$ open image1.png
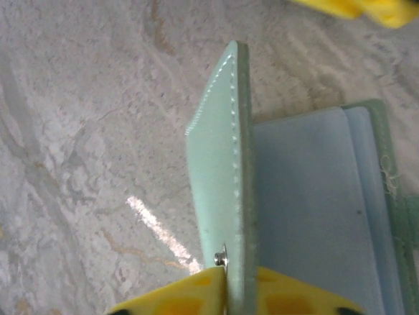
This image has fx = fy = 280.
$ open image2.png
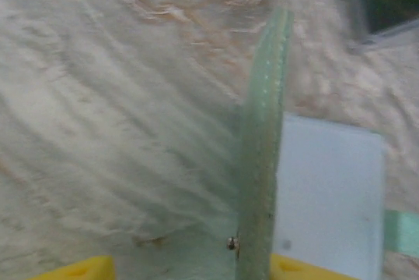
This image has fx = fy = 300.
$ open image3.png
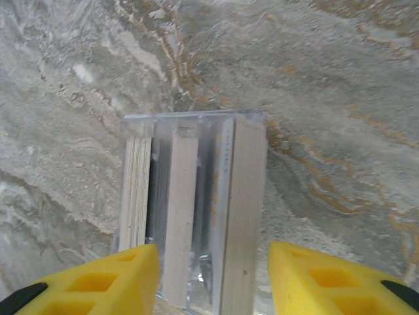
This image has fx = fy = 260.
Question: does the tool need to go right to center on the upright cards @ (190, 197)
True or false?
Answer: false

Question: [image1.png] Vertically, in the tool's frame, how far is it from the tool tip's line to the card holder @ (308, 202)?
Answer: up by 0.3 inches

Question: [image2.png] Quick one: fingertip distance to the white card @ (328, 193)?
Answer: 3.7 inches

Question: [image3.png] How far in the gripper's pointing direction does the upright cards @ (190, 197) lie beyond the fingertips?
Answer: 1.4 inches

